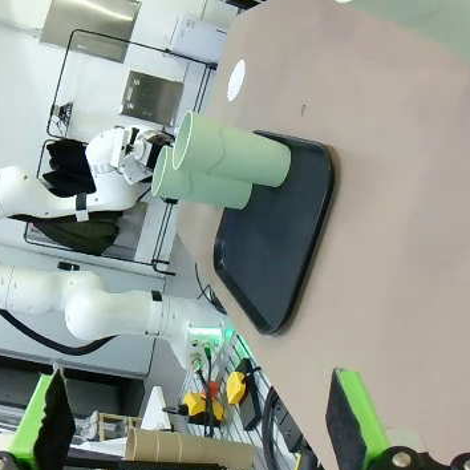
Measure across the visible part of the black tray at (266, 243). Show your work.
Actual size ≈ 26.5 cm
Opposite edges: (244, 309), (299, 139)
Size in pixels = sqrt((299 - 244)^2 + (309 - 139)^2) = 179 px
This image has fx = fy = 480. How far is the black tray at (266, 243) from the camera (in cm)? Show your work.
Depth = focal length * actual size / size in pixels = 480 * 26.5 / 179 = 71.1 cm
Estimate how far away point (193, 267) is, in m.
4.076
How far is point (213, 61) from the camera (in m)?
4.148
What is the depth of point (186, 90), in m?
4.302
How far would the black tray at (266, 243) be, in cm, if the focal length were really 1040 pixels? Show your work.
Depth = focal length * actual size / size in pixels = 1040 * 26.5 / 179 = 154.0 cm
